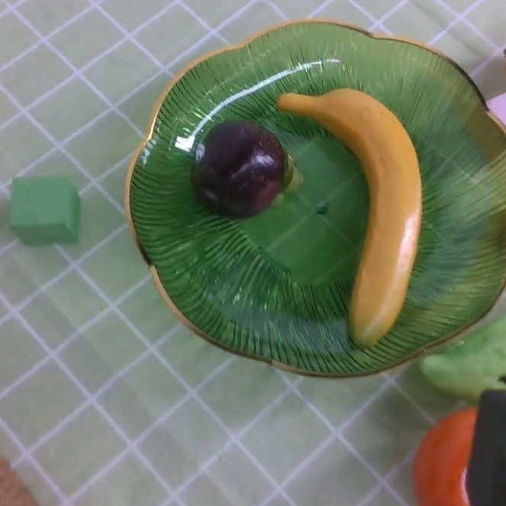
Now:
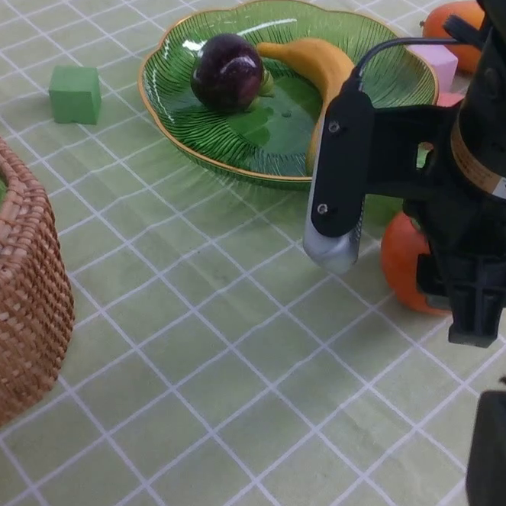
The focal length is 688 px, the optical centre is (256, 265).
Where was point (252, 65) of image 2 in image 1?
[270, 165]
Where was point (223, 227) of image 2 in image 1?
[248, 411]
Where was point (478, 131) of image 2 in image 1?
moved
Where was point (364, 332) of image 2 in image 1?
out of view
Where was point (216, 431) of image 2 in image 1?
out of view
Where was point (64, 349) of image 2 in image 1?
out of view
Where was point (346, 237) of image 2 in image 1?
moved
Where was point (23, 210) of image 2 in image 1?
out of view
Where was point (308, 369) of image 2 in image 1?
out of view
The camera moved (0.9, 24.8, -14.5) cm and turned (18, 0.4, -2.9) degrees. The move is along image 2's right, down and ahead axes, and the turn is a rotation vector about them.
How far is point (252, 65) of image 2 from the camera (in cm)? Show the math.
Match in image 1: (270, 165)
Lens distortion: small
With the camera's turn undone = (270, 165) rotated by (-18, -0.4, 2.9) degrees = (265, 384)
Shift in y = 384 - 65 = 319 px
Pixels from centre = 384 - 265 = 119 px
Depth = (focal length · move down - pixels from centre · move ahead) / shift = (688 · 24.8 - 119 · (-14.5)) / 319 = (17062.4 - (-1725.5)) / 319 = 18787.9 / 319 = 58.9 cm
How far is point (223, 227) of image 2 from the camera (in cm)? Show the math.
Match in image 1: (248, 411)
Lens distortion: small
With the camera's turn undone = (248, 411) rotated by (-18, -0.4, 2.9) degrees = (227, 661)
Shift in y = 661 - 227 = 434 px
Pixels from centre = 661 - 265 = 396 px
Depth = (focal length · move down - pixels from centre · move ahead) / shift = (688 · 24.8 - 396 · (-14.5)) / 434 = (17062.4 - (-5742)) / 434 = 22804.4 / 434 = 52.5 cm
